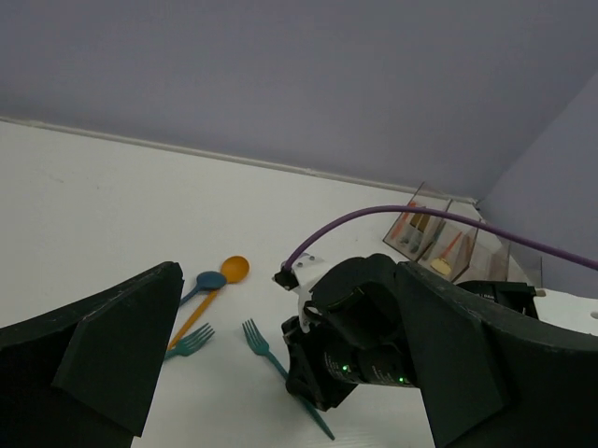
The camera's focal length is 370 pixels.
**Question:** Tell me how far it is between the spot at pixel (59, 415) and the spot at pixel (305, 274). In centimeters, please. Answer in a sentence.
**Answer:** The segment joining the spot at pixel (59, 415) and the spot at pixel (305, 274) has a length of 29.1 cm.

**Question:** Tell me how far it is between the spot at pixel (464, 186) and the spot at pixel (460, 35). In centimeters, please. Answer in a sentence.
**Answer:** The segment joining the spot at pixel (464, 186) and the spot at pixel (460, 35) has a length of 44.0 cm.

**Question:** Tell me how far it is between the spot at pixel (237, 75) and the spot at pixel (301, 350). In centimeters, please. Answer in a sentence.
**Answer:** The segment joining the spot at pixel (237, 75) and the spot at pixel (301, 350) has a length of 53.4 cm.

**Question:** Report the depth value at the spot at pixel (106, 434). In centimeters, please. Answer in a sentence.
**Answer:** Measured from the camera, the spot at pixel (106, 434) is 9.5 cm away.

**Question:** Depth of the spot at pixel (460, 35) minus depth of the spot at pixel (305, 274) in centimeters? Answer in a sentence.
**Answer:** Relative to the camera, the spot at pixel (460, 35) is deeper than the spot at pixel (305, 274) by 34.1 cm.

